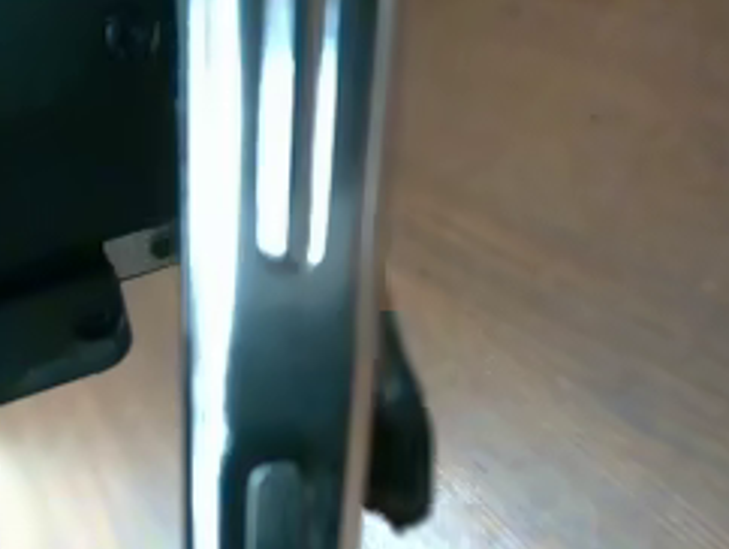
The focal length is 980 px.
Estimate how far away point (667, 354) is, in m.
0.304
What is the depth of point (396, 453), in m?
0.105
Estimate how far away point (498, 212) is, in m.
0.378
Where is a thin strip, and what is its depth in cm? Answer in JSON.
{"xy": [266, 282], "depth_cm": 5.4}
